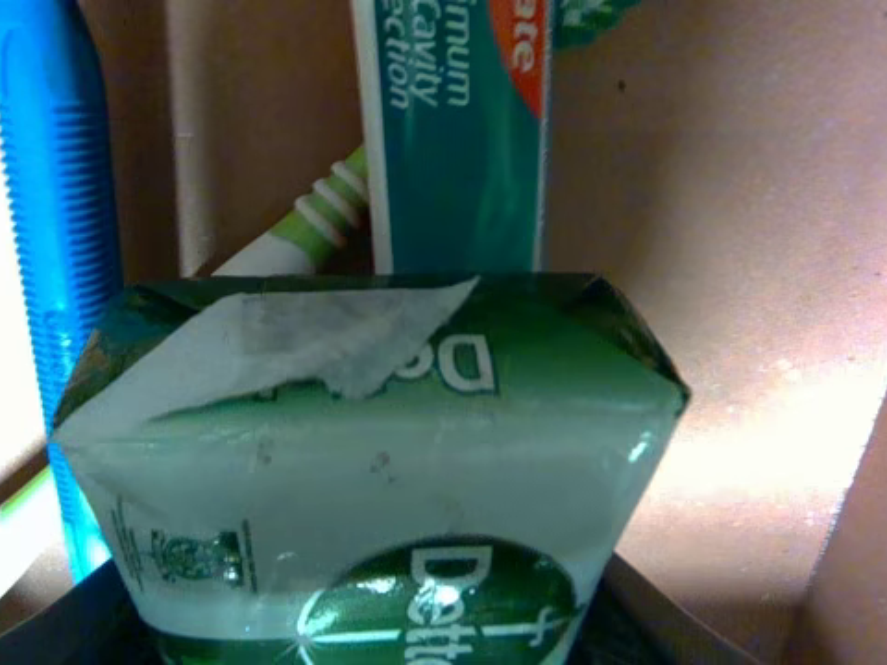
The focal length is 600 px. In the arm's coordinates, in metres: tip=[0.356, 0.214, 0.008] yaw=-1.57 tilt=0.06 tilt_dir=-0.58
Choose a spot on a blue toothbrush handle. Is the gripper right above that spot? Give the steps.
Blue toothbrush handle: at (52, 259)
Where the gripper would land: (366, 489)
Gap right in the image: about -0.040 m
Gap up in the image: about 0.047 m
Image right, in the arm's axes = (cos(yaw), sin(yaw)) = (cos(-1.57), sin(-1.57)) = (0.001, -1.000)
Image up, in the arm's axes = (-sin(yaw), cos(yaw)) = (1.000, 0.001)
Move = gap right * image right + gap up * image up = -0.040 * (0.001, -1.000) + 0.047 * (1.000, 0.001) = (0.047, 0.040) m
Target = tip + move = (0.356, 0.214) + (0.047, 0.040) = (0.403, 0.254) m
Distance to move = sqrt(0.047^2 + 0.040^2) = 0.062 m
Lined up (within 0.02 m)? 0.062 >= 0.02, so no
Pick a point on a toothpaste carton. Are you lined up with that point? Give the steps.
Toothpaste carton: at (451, 137)
Where the gripper would land: (366, 489)
Gap right in the image: about 0.009 m
Gap up in the image: about 0.062 m
Image right, in the arm's axes = (cos(yaw), sin(yaw)) = (cos(-1.57), sin(-1.57)) = (0.001, -1.000)
Image up, in the arm's axes = (-sin(yaw), cos(yaw)) = (1.000, 0.001)
Move = gap right * image right + gap up * image up = 0.009 * (0.001, -1.000) + 0.062 * (1.000, 0.001) = (0.062, -0.009) m
Target = tip + move = (0.356, 0.214) + (0.062, -0.009) = (0.418, 0.205) m
Distance to move = sqrt(0.062^2 + (-0.009)^2) = 0.063 m
Lined up (within 0.02 m)? 0.063 >= 0.02, so no
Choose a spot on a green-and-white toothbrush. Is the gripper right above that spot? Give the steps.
Green-and-white toothbrush: at (307, 226)
Where the gripper would land: (366, 489)
Gap right in the image: about -0.008 m
Gap up in the image: about 0.049 m
Image right, in the arm's axes = (cos(yaw), sin(yaw)) = (cos(-1.57), sin(-1.57)) = (0.001, -1.000)
Image up, in the arm's axes = (-sin(yaw), cos(yaw)) = (1.000, 0.001)
Move = gap right * image right + gap up * image up = -0.008 * (0.001, -1.000) + 0.049 * (1.000, 0.001) = (0.049, 0.008) m
Target = tip + move = (0.356, 0.214) + (0.049, 0.008) = (0.405, 0.222) m
Distance to move = sqrt(0.049^2 + 0.008^2) = 0.050 m
Lined up (within 0.02 m)? 0.050 >= 0.02, so no
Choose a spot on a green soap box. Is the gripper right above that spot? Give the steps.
Green soap box: at (376, 460)
Where the gripper would land: (366, 489)
Gap right in the image: about 0.000 m
Gap up in the image: about 0.036 m
Image right, in the arm's axes = (cos(yaw), sin(yaw)) = (cos(-1.57), sin(-1.57)) = (0.001, -1.000)
Image up, in the arm's axes = (-sin(yaw), cos(yaw)) = (1.000, 0.001)
Move = gap right * image right + gap up * image up = 0.000 * (0.001, -1.000) + 0.036 * (1.000, 0.001) = (0.036, 0.000) m
Target = tip + move = (0.356, 0.214) + (0.036, 0.000) = (0.392, 0.214) m
Distance to move = sqrt(0.036^2 + 0.000^2) = 0.036 m
Lined up (within 0.02 m)? 0.036 >= 0.02, so no
